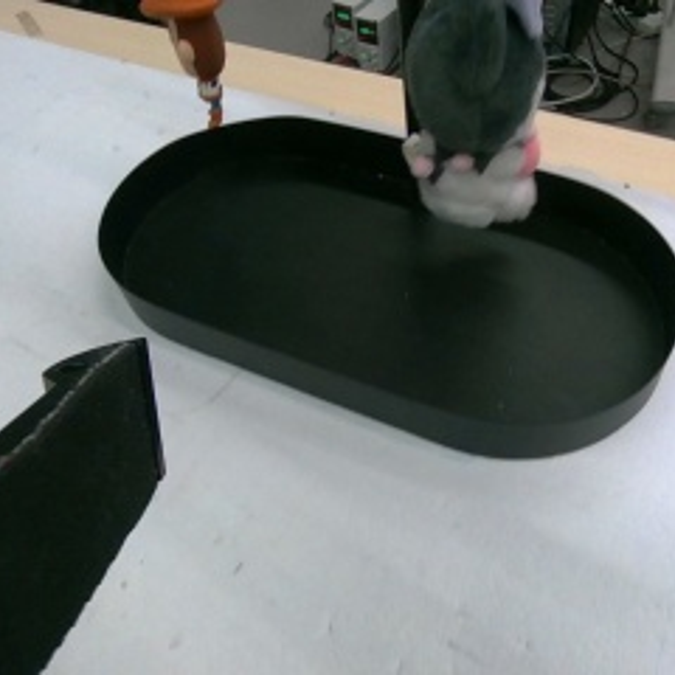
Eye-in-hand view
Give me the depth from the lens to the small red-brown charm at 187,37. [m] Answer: Approximately 0.279 meters.
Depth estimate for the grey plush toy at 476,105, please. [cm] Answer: The camera is 23.7 centimeters from the grey plush toy at 476,105.
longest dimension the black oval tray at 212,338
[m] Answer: About 0.294 meters.
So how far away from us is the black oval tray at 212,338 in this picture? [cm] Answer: Roughly 28.2 centimeters.
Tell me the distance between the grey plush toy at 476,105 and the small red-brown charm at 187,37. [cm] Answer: approx 14.1 centimeters
